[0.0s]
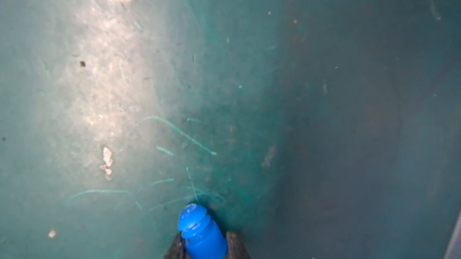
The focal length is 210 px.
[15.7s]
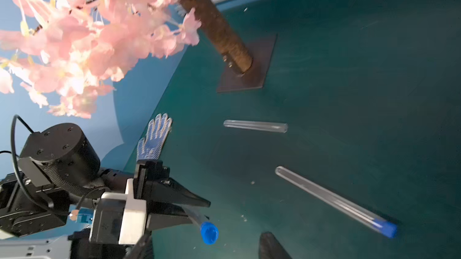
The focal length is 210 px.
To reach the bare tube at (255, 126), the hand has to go right.
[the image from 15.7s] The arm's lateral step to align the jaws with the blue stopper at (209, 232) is 7 millimeters to the right.
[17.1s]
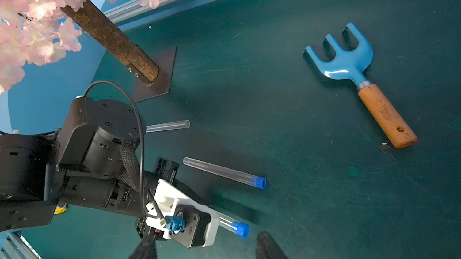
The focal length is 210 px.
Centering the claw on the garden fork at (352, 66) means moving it 215 millimeters to the right and 32 millimeters up.
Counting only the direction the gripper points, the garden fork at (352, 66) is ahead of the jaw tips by 242 millimeters.
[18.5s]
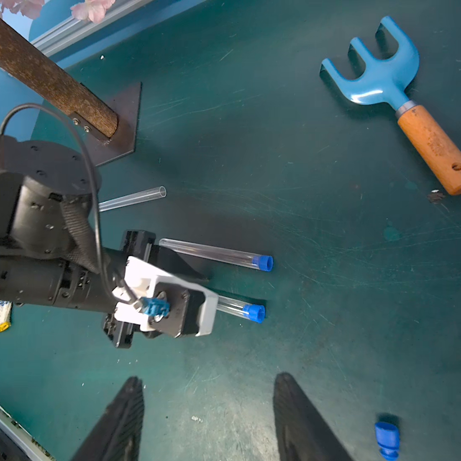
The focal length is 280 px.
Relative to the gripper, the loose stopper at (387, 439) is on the right.
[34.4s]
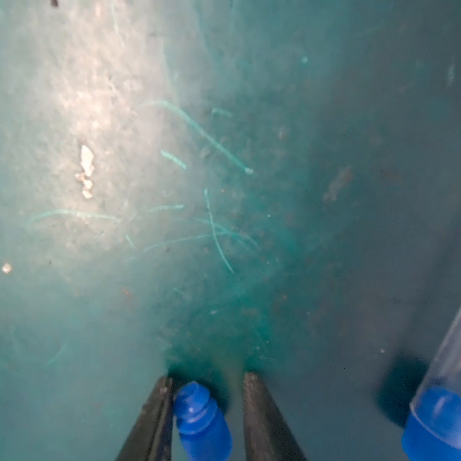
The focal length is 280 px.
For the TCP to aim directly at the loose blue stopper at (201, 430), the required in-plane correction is 0 millimeters to the left and 3 millimeters down.
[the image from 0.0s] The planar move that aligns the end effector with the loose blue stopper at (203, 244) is 0 millimeters to the right and 10 millimeters up.
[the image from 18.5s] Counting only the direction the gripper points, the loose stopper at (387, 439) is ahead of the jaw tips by 63 millimeters.
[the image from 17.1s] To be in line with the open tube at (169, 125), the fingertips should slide 75 millimeters to the left.
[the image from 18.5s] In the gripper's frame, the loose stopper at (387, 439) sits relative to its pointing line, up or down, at 134 millimeters down.
